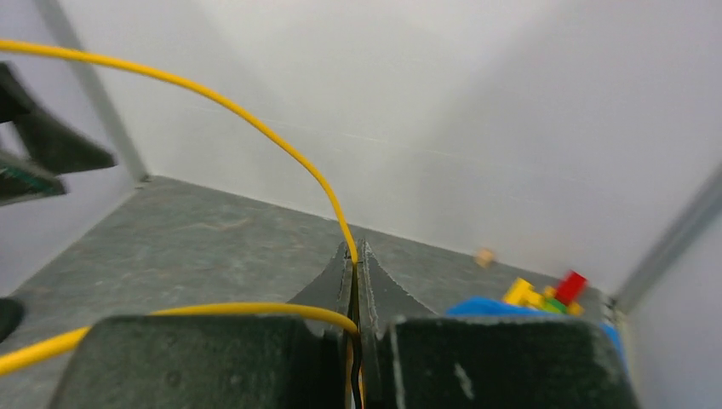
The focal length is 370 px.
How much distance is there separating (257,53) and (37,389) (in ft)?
2.204

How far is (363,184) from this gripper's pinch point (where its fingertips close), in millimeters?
622

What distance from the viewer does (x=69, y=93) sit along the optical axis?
2.683 feet

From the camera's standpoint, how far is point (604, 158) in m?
0.554

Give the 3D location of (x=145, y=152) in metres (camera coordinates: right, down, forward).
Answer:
(-0.572, -0.139, 0.976)

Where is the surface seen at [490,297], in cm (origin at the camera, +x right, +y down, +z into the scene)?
(25.2, 17.8, 70.3)

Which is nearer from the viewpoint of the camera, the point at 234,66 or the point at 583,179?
the point at 583,179

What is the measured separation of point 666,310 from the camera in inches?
22.99

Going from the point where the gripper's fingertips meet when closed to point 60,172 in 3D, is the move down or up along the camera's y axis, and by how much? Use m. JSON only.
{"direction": "up", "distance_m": 0.048}

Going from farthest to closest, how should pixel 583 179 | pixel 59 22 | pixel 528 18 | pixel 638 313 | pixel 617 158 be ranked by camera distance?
pixel 59 22 → pixel 638 313 → pixel 583 179 → pixel 617 158 → pixel 528 18

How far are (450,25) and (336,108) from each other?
24.5 cm

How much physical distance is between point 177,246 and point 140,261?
0.077 meters

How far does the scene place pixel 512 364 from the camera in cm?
3.1

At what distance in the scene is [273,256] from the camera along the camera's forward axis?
0.790 metres

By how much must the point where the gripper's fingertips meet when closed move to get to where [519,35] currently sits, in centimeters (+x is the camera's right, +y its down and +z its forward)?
(21.7, -24.5, 34.1)

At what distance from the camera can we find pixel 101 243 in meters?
0.829

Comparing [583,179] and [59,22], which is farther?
[59,22]

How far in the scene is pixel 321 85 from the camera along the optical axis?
0.654 metres

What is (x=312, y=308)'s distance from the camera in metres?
0.080

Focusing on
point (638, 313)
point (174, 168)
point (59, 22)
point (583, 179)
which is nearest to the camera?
point (583, 179)

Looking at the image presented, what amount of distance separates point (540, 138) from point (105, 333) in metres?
0.628

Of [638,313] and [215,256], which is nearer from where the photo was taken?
[638,313]

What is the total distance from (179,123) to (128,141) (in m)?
0.218

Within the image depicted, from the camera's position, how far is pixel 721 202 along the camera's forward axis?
508 millimetres

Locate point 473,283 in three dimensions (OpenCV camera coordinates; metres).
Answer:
(0.227, 0.155, 0.727)

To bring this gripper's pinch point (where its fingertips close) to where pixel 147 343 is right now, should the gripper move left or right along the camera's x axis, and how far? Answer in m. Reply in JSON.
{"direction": "left", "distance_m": 0.018}

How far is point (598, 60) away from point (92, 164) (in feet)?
1.963
